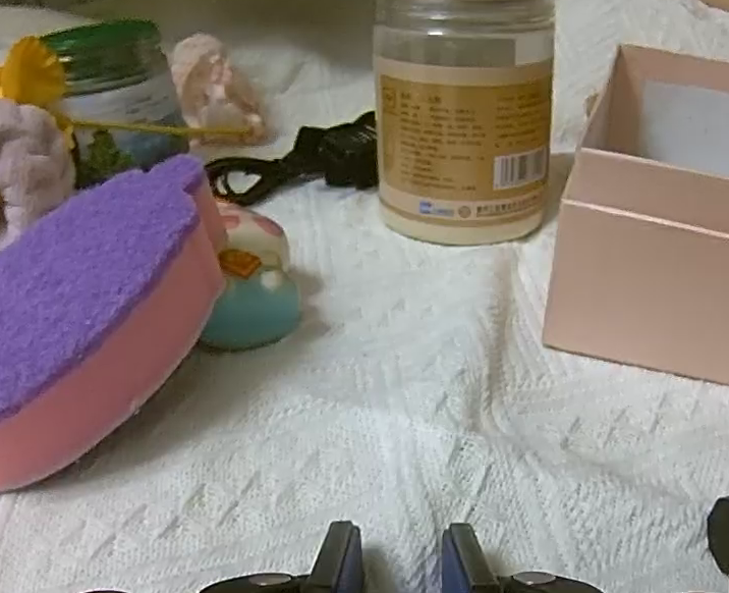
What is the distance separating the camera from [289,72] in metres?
0.481

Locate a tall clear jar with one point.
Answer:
(460, 103)

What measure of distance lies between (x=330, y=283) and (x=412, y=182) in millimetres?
55

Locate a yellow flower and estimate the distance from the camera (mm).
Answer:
(22, 73), 296 mm

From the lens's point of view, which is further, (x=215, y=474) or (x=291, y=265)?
(x=291, y=265)

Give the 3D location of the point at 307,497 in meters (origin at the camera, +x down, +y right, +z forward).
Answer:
(0.049, -0.014, 0.181)

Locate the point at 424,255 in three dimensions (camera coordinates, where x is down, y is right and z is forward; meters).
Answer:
(-0.016, 0.023, 0.297)

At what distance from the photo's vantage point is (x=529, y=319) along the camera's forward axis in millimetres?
255

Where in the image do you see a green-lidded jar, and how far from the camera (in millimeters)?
(119, 84), 319 millimeters

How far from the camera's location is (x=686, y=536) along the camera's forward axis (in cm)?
16.2

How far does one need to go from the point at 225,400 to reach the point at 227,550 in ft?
0.186

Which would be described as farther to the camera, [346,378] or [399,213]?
[399,213]

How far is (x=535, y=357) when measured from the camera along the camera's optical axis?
0.770ft

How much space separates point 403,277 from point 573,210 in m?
0.083

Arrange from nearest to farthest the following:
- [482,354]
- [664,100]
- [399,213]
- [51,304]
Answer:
[51,304], [482,354], [399,213], [664,100]

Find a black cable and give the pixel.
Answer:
(292,164)

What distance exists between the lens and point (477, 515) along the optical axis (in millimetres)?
172

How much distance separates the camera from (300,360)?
0.765 ft

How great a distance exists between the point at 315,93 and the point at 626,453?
335 mm

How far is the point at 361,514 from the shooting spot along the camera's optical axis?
0.175 meters

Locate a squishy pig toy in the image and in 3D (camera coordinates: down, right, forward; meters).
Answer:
(251,293), at (-0.001, -0.034, 0.229)

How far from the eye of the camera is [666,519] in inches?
6.57
